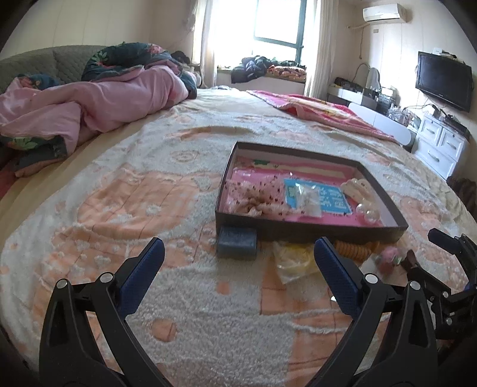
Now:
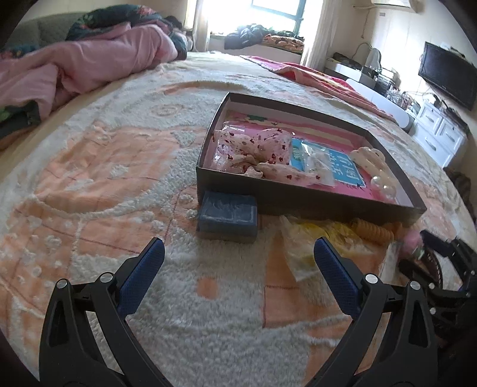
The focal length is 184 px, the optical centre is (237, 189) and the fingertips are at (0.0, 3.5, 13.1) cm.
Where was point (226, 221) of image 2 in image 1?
[236, 245]
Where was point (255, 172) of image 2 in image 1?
[256, 211]
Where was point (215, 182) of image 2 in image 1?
[227, 220]
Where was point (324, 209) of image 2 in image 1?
[309, 235]
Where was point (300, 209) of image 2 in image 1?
[289, 236]
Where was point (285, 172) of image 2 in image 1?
[278, 211]
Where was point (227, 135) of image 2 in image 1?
[235, 183]
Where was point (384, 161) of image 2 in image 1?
[370, 189]
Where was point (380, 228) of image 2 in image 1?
[358, 247]
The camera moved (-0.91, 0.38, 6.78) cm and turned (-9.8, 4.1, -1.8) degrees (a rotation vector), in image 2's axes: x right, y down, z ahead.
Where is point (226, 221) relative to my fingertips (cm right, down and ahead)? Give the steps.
Same point in image 1: (236, 245)
Lens distortion: small
Without the rotation = (236, 245) rotated by (9.8, -4.1, 1.8) degrees = (222, 212)
Parallax in y = 212 - 221 = -9 px, too small to triangulate
Estimated depth: about 12.1 cm
Right of the camera = (x - centre x) * depth / focal length = (226 - 237) * 12.1 / 184 = -0.7 cm
Down from the camera = (y - centre y) * depth / focal length = (221 - 189) * 12.1 / 184 = 2.1 cm
From the fingertips = (right, down, depth) - fingertips = (-0.7, 2.1, 12.1) - (0.0, 3.5, 13.1) = (-0.7, -1.4, -1.0) cm
Between the fingers? maybe
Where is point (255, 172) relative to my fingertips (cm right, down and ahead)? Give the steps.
Same point in image 1: (256, 211)
Lens distortion: too large to triangulate
Estimated depth: about 15.3 cm
Right of the camera = (x - centre x) * depth / focal length = (255 - 237) * 15.3 / 184 = 1.5 cm
Down from the camera = (y - centre y) * depth / focal length = (172 - 189) * 15.3 / 184 = -1.4 cm
From the fingertips = (right, down, depth) - fingertips = (1.5, -1.4, 15.3) - (0.0, 3.5, 13.1) = (1.5, -4.9, 2.2) cm
Between the fingers? no
